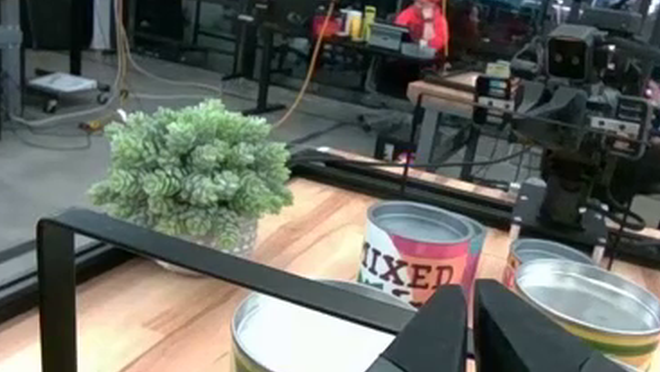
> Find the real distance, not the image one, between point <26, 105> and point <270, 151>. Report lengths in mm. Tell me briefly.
As the crow flies, point <26, 105> to point <270, 151> is 4253 mm.
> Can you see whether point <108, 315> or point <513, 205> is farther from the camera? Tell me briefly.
Checking point <108, 315> against point <513, 205>, the farther from the camera turns out to be point <513, 205>.
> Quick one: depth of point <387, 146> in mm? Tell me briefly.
Point <387, 146> is at a depth of 3463 mm.
